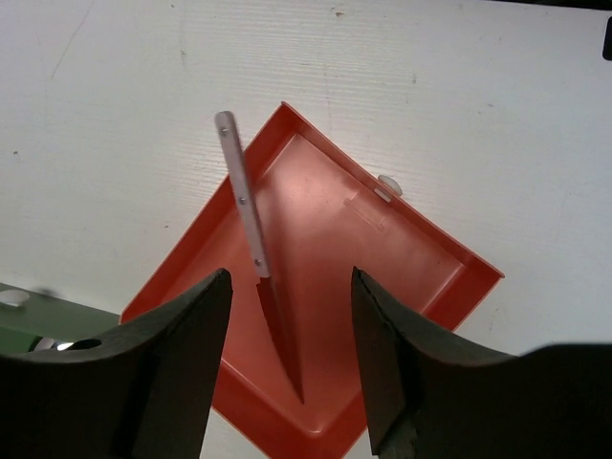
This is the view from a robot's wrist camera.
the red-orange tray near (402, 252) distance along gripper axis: 10.1 centimetres
